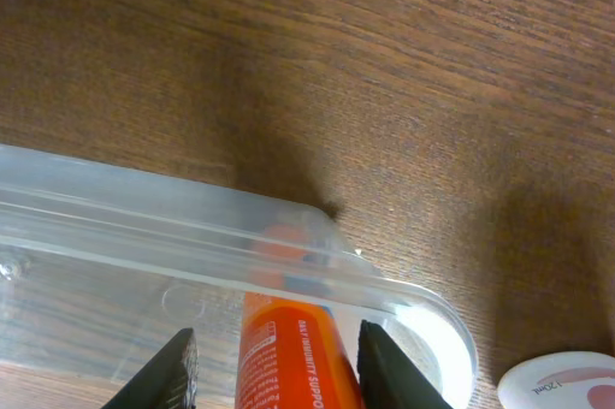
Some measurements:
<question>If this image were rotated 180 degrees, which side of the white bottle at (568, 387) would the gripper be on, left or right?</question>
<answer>right</answer>
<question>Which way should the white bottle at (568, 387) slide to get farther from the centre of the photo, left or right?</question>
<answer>right</answer>
